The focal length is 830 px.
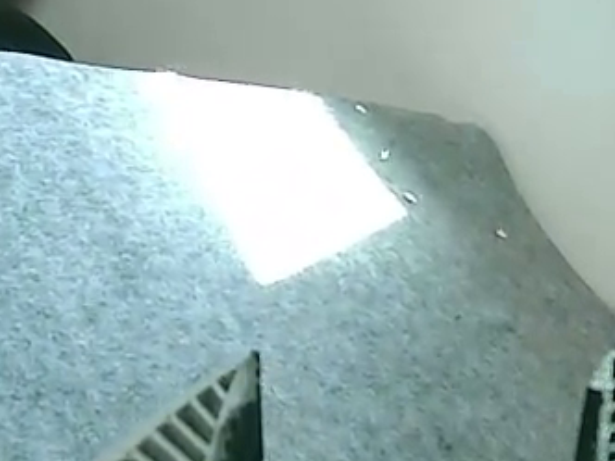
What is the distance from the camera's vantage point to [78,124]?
0.455 meters

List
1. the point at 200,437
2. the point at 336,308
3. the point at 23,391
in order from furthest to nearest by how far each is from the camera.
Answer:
the point at 336,308 > the point at 23,391 > the point at 200,437

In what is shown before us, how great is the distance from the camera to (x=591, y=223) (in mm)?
585

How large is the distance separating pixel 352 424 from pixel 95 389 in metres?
0.111

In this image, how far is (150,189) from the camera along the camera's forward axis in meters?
0.436

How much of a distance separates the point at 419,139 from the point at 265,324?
0.305 meters

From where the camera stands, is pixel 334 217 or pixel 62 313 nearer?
pixel 62 313

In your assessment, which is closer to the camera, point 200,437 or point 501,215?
point 200,437

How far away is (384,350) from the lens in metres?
0.413

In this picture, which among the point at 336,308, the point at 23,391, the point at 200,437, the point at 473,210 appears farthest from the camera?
the point at 473,210

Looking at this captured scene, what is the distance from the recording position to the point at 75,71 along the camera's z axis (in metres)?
0.499

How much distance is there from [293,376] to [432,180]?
0.904ft

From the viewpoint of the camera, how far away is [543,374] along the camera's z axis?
1.511 ft

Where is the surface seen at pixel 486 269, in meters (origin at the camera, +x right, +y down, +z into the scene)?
(0.115, 0.025, 0.531)

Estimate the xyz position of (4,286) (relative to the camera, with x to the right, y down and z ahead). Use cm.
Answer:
(-11.9, 2.2, 33.6)

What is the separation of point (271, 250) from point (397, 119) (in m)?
0.262

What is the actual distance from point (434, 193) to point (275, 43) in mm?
384

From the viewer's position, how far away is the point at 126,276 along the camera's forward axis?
372 millimetres

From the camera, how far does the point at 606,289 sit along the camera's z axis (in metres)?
0.572

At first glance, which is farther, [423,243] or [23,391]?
[423,243]

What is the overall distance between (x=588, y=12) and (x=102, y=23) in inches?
33.86

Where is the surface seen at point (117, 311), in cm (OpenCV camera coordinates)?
(-7.9, 3.4, 35.1)

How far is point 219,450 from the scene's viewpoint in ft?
0.355
